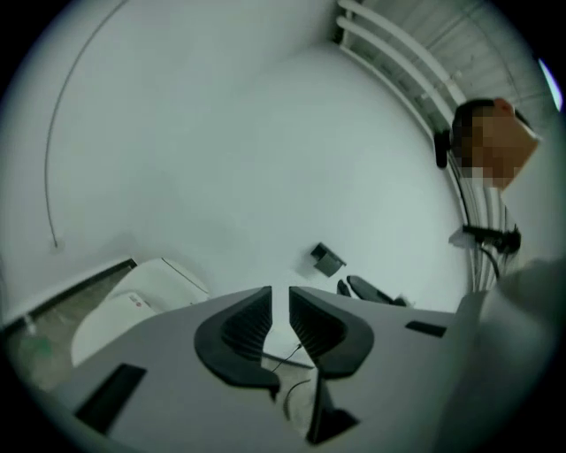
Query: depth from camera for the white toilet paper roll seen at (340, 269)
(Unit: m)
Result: Not visible
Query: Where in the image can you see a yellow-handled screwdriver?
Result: Not visible
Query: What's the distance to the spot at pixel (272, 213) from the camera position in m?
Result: About 0.745 m
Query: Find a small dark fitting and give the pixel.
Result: (327, 259)
